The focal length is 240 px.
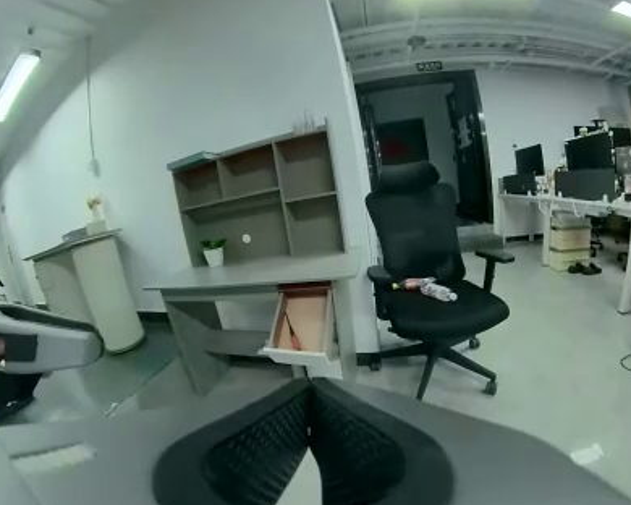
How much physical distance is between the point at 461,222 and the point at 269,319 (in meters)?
3.460

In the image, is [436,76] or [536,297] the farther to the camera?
[436,76]

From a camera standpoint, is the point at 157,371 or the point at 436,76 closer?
the point at 157,371

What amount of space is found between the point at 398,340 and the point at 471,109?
3.461 m

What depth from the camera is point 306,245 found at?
1.261m

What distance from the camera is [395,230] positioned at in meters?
1.339

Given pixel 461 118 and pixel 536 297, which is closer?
pixel 536 297

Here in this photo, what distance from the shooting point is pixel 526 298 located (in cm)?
160.9

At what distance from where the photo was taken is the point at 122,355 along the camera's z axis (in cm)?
122.2

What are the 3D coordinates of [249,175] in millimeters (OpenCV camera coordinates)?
(-346, -408, 1247)

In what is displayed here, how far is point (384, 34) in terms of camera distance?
6.948ft

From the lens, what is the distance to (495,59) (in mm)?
2342

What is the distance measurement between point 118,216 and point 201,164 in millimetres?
967

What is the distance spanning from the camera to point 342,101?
1.051 m

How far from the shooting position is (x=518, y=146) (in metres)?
2.745

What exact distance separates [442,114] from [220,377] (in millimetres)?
4627

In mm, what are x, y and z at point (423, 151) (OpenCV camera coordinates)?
(1796, -1698, 3762)

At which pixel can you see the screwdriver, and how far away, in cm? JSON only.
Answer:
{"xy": [293, 334], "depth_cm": 84.7}
